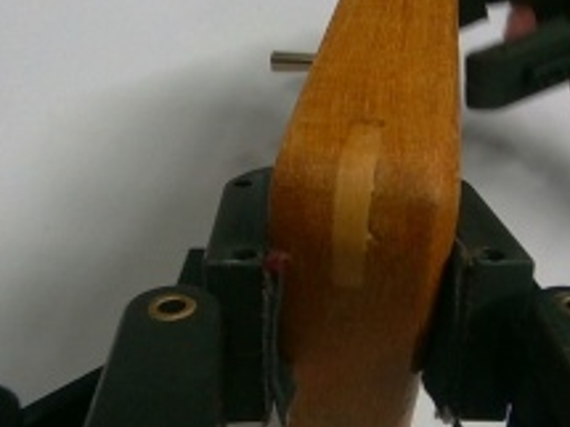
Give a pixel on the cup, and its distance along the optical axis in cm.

not in frame

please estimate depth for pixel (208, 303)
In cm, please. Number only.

7.3

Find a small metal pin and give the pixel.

(290, 62)

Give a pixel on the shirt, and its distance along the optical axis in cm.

no shirt visible

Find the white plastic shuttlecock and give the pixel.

not in frame

